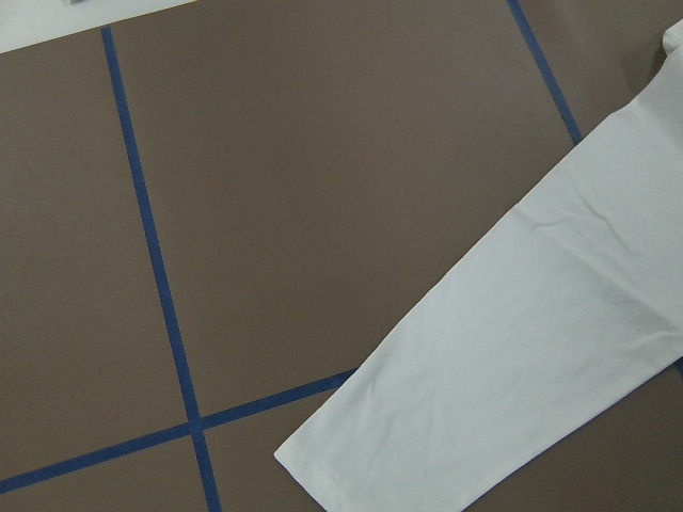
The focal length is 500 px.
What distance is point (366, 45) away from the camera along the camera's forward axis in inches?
19.19

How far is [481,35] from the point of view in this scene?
490 mm

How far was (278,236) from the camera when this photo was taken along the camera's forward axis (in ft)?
1.444

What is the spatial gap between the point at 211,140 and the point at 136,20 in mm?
156

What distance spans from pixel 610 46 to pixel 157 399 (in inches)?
21.03

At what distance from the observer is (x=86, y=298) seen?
0.427m

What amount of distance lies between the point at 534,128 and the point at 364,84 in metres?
0.165

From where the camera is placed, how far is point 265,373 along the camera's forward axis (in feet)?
1.352

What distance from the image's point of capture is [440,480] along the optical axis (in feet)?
1.284

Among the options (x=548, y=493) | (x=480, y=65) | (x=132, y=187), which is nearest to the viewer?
(x=548, y=493)

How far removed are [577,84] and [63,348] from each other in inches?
20.65

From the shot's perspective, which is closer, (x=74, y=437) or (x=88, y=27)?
(x=74, y=437)

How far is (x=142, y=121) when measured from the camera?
467 millimetres

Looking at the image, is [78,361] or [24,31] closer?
[78,361]

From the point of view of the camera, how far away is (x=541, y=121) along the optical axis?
0.467m

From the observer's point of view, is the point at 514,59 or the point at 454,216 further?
the point at 514,59

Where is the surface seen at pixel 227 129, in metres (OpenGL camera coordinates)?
(-0.107, 0.121, -0.465)

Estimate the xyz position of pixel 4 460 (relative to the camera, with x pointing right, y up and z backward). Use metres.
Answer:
(-0.271, -0.162, -0.395)

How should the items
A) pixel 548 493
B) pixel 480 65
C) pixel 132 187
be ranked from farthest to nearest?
pixel 480 65
pixel 132 187
pixel 548 493

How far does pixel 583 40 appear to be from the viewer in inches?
19.25

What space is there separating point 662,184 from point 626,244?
0.232 ft

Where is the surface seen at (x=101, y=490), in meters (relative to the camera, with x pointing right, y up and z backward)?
(-0.189, -0.183, -0.390)

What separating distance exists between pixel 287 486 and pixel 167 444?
103 millimetres
